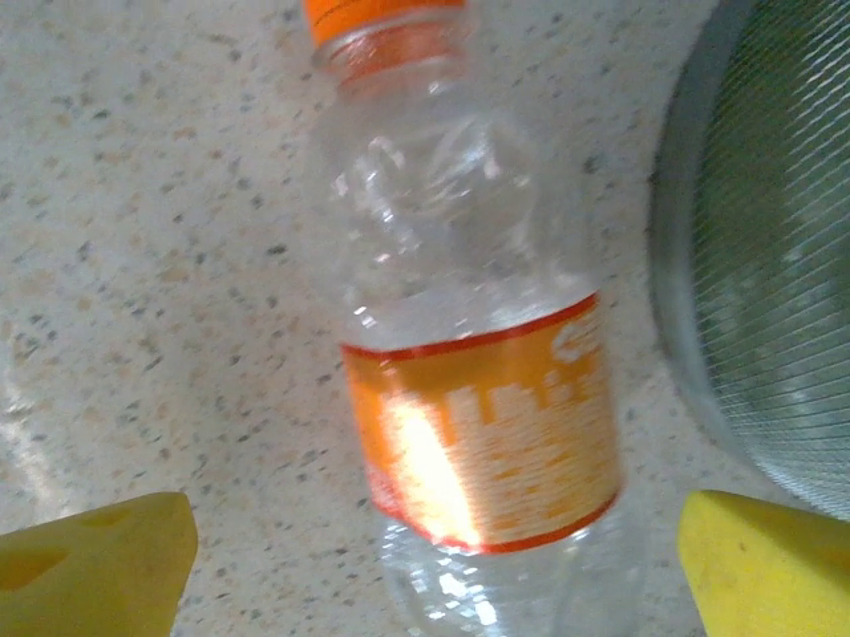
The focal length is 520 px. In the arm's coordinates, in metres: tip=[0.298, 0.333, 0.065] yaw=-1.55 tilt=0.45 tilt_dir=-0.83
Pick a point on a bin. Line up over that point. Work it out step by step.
Bin: pixel (784, 252)
Where the gripper would land: (369, 425)
Offset right in the image ≈ 0.096 m
Offset up in the image ≈ 0.045 m
Image right, in the arm's axes = (cos(yaw), sin(yaw)) = (cos(-1.55), sin(-1.55)) = (0.021, -1.000)
Image up, in the arm's axes = (-sin(yaw), cos(yaw)) = (1.000, 0.021)
Move = offset right · image right + offset up · image up = 0.096 · (0.021, -1.000) + 0.045 · (1.000, 0.021) = (0.047, -0.095) m
New position = tip + move = (0.298, 0.333) + (0.047, -0.095) = (0.345, 0.238) m
Length of the move = √(0.047² + (-0.095)²) = 0.106 m
Lined up already (within 0.02 m)? 0.106 ≥ 0.02, so no
